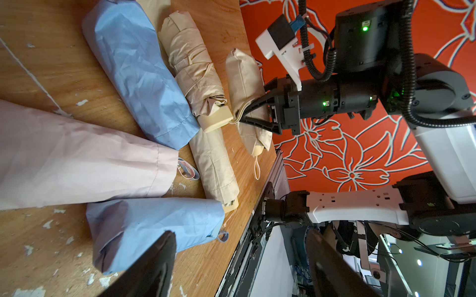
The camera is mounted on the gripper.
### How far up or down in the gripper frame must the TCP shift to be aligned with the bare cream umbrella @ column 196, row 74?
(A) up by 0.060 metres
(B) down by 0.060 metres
A

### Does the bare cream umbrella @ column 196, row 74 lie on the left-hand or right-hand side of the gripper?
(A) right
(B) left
B

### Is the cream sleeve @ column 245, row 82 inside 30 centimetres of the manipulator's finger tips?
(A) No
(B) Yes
B

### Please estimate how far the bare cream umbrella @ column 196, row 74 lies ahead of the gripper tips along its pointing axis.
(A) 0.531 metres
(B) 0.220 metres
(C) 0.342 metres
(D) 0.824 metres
B

